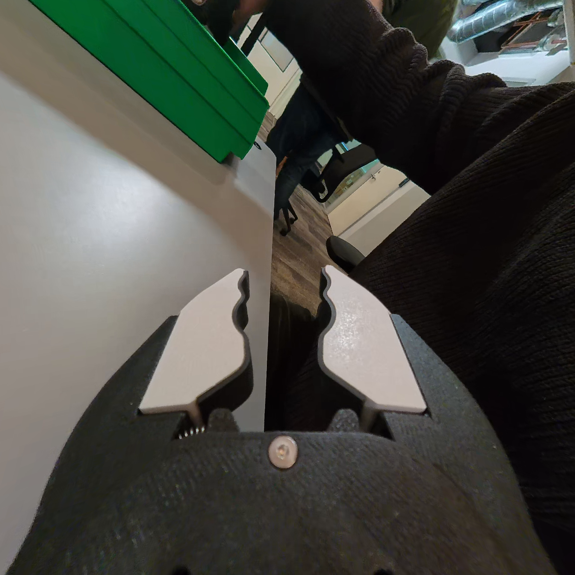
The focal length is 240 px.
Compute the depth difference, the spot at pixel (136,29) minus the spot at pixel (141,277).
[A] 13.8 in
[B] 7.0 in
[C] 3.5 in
C
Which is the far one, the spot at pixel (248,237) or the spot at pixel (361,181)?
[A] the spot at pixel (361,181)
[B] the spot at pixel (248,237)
A
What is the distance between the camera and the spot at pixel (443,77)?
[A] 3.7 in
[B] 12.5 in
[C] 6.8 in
B
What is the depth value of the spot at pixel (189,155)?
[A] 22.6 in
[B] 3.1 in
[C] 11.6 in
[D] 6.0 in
C
